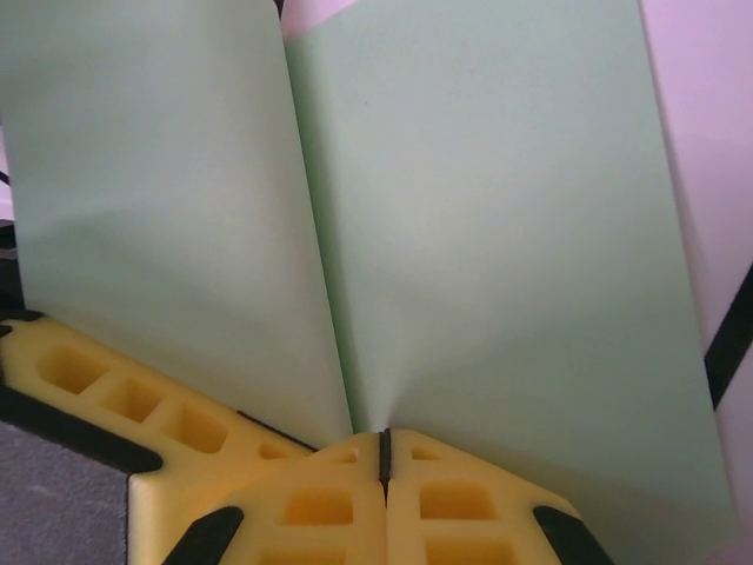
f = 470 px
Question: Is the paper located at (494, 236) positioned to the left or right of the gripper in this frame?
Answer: right

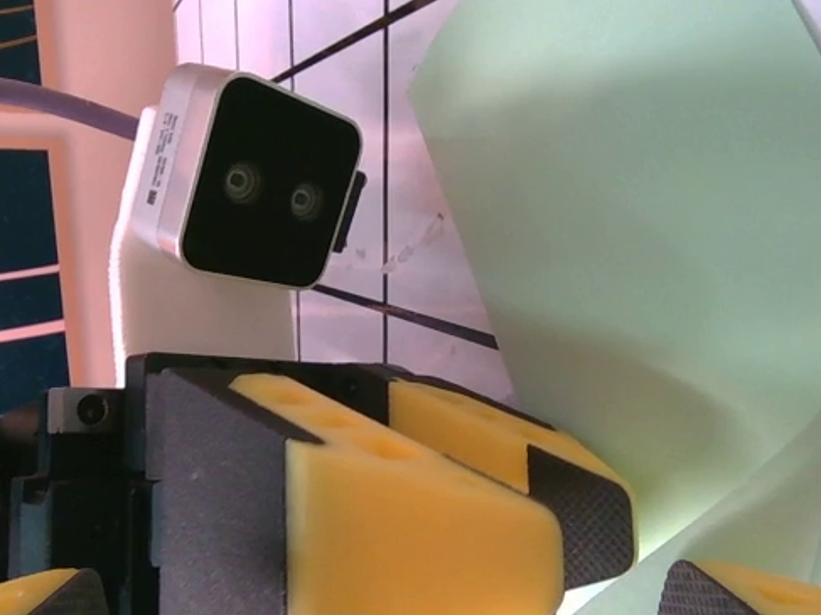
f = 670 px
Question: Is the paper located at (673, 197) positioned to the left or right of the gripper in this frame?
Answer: right

